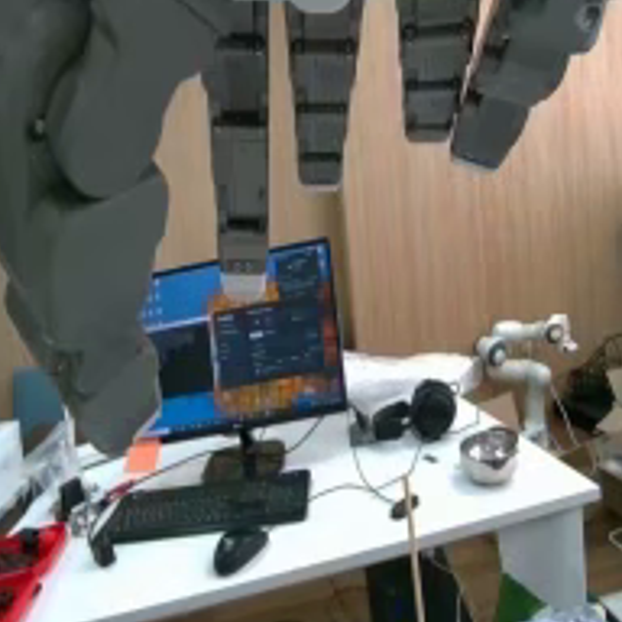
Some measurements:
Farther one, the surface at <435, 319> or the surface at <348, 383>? surface at <435, 319>
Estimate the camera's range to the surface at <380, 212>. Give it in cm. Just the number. 254
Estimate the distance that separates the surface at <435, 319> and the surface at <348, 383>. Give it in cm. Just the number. 163
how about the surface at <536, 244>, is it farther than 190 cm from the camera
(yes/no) Yes
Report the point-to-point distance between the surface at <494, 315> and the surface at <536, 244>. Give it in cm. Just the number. 44
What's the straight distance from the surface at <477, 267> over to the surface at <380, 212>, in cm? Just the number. 66
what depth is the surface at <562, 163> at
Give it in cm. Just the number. 281
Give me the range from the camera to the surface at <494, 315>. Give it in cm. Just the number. 276
